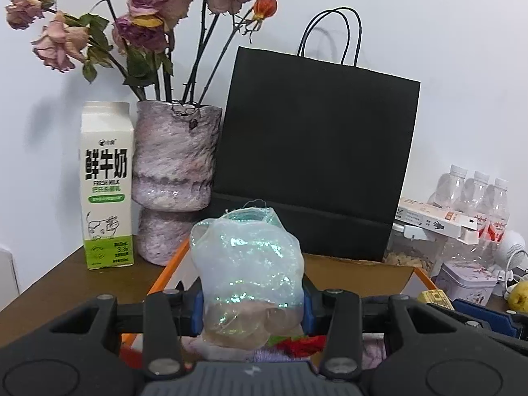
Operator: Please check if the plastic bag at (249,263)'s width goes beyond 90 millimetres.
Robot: no
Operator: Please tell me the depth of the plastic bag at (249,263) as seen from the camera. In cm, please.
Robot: It's about 12.0 centimetres away.
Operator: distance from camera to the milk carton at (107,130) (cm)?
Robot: The depth is 35.0 centimetres.
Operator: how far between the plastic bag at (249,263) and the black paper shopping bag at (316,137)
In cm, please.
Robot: Straight line: 29.0 centimetres.
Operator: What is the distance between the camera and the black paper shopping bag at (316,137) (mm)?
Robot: The depth is 376 millimetres.
